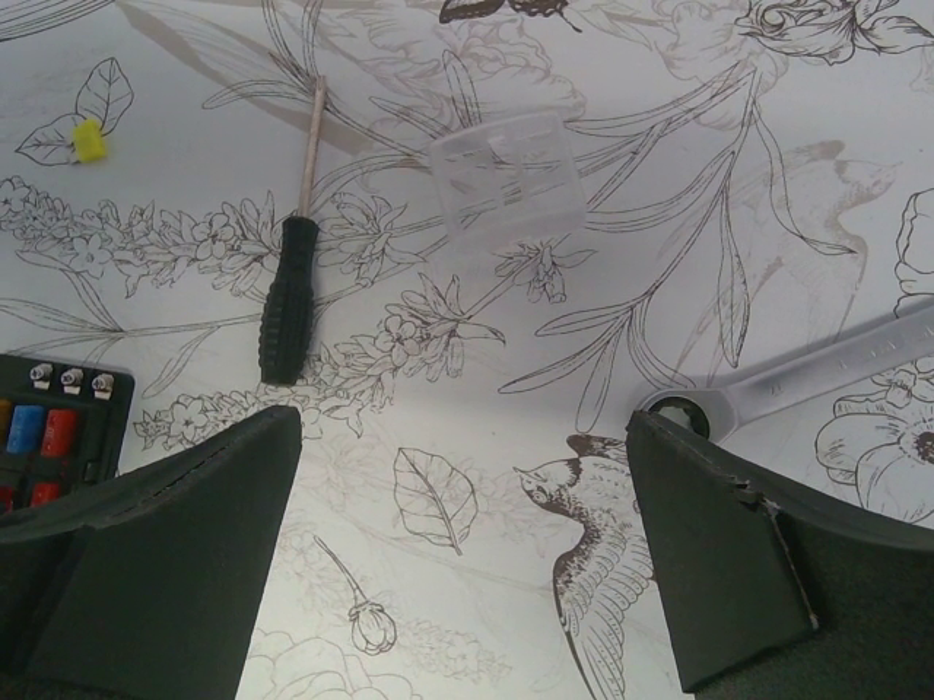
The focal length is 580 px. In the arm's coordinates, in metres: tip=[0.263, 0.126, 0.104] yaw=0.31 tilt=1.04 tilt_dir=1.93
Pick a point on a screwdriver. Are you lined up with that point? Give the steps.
Screwdriver: at (289, 299)
Going straight down, the gripper lands at: (478, 431)
Gap right in the picture ≈ -0.078 m
Gap up in the picture ≈ 0.055 m
Picture right, in the arm's axes = (cos(yaw), sin(yaw)) = (cos(0.31), sin(0.31)) = (0.952, 0.305)
Picture up, in the arm's axes = (-sin(yaw), cos(yaw)) = (-0.305, 0.952)
Move = gap right × picture right + gap up × picture up = -0.078 × (0.952, 0.305) + 0.055 × (-0.305, 0.952) = (-0.091, 0.029) m
Goal = tip + move = (0.263, 0.126) + (-0.091, 0.029) = (0.172, 0.155) m
Length of the move = √((-0.091)² + 0.029²) = 0.096 m
Lined up (within 0.02 m)? 0.096 ≥ 0.02, so no
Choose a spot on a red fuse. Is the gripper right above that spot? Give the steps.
Red fuse: at (60, 436)
Going straight down, the gripper lands at: (478, 431)
Gap right in the picture ≈ -0.173 m
Gap up in the picture ≈ -0.001 m
Picture right, in the arm's axes = (cos(yaw), sin(yaw)) = (cos(0.31), sin(0.31)) = (0.952, 0.305)
Picture up, in the arm's axes = (-sin(yaw), cos(yaw)) = (-0.305, 0.952)
Move = gap right × picture right + gap up × picture up = -0.173 × (0.952, 0.305) + (-0.001) × (-0.305, 0.952) = (-0.164, -0.054) m
Goal = tip + move = (0.263, 0.126) + (-0.164, -0.054) = (0.099, 0.072) m
Length of the move = √((-0.164)² + (-0.054)²) = 0.173 m
Lined up (within 0.02 m)? 0.173 ≥ 0.02, so no
